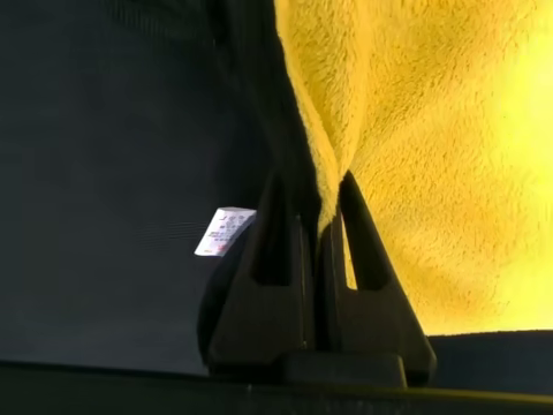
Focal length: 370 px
Pixel [392, 209]: more than 30 cm from the lens or not? Nope.
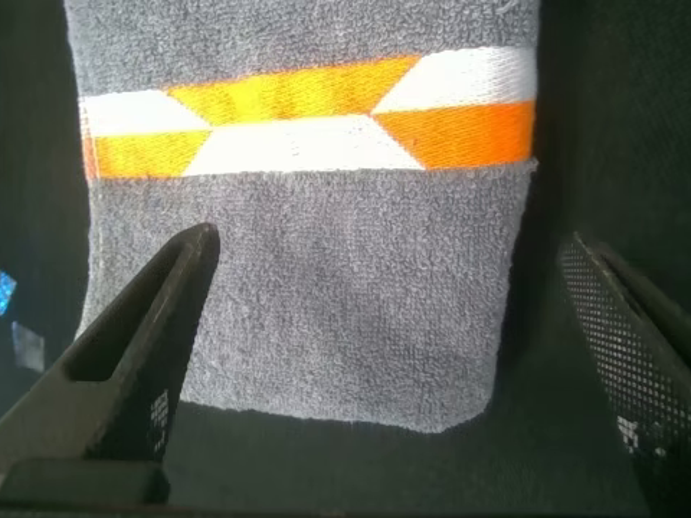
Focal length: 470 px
The grey towel near [323, 301]: more than 20 cm from the lens or not? Nope.
